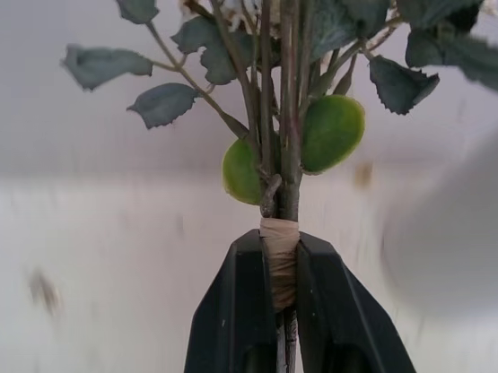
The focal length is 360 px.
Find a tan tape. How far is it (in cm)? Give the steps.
Pixel: (281, 261)
Opposite edges: (279, 219), (279, 311)
Size in the image = 311 - 219 = 92 px
Physical size ≈ 2.4 cm
Depth = focal length · physical size / size in the image = 360 · 2.4 / 92 = 9.4 cm
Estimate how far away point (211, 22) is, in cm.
10.7
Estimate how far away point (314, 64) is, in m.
0.10
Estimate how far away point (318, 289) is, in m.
0.07
